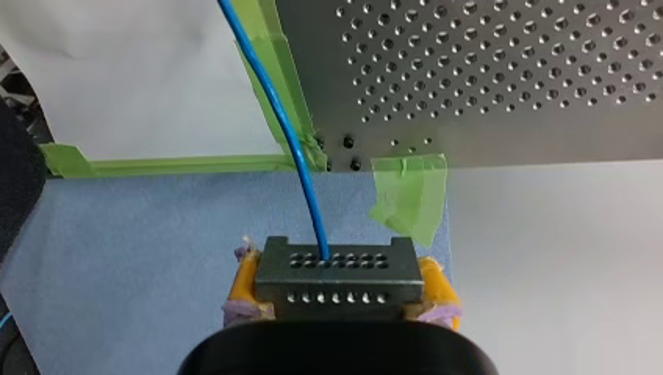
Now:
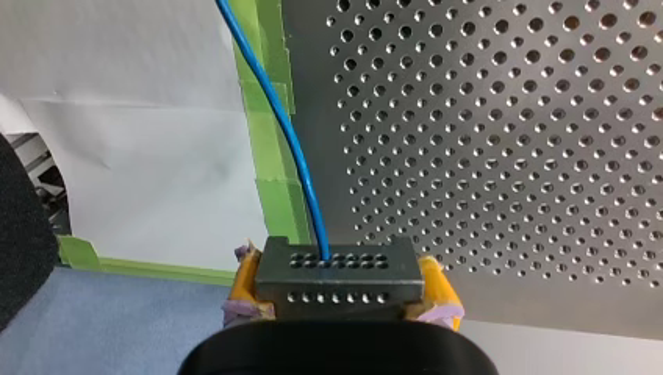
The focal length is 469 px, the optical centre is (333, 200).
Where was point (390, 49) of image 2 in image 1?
out of view
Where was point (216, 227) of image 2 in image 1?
[204, 107]
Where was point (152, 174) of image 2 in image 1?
[122, 56]
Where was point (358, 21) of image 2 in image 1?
out of view
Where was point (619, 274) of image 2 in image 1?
[644, 89]
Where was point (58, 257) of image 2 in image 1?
[47, 168]
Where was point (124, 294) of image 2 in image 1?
[125, 198]
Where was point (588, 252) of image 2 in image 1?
[609, 69]
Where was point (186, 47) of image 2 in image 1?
out of view
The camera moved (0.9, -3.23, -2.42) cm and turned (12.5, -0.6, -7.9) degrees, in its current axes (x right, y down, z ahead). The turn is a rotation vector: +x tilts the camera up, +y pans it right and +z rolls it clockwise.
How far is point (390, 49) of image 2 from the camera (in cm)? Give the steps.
Match in image 1: out of view, so can't triangulate
Depth by eye ≈ 32.5 cm
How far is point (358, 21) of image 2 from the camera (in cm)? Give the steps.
Match in image 1: out of view, so can't triangulate
Depth by eye ≈ 31.7 cm
